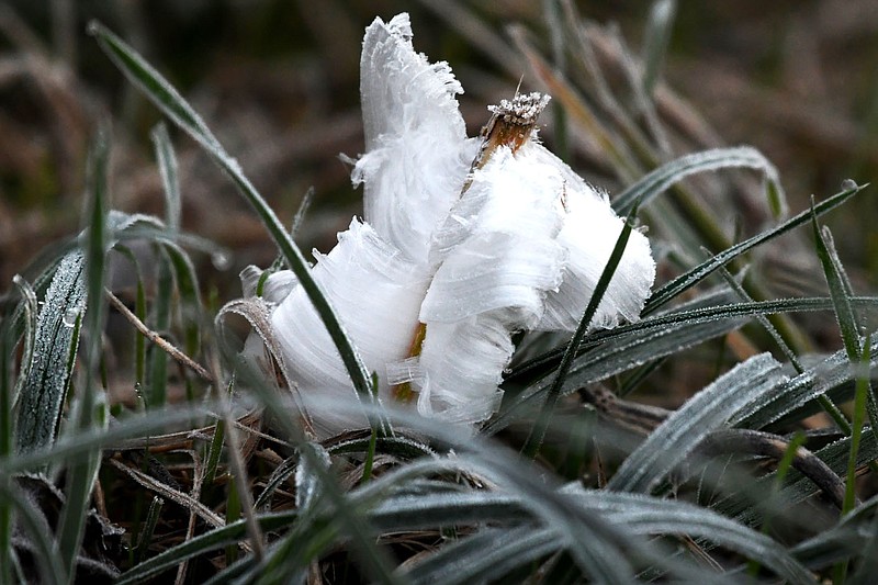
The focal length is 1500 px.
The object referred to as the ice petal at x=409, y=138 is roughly 0.052 meters long.
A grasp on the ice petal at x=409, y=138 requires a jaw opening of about 0.023 meters.
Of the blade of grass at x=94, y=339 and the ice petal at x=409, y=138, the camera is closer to the blade of grass.
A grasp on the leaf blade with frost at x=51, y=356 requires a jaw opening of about 0.008 meters.
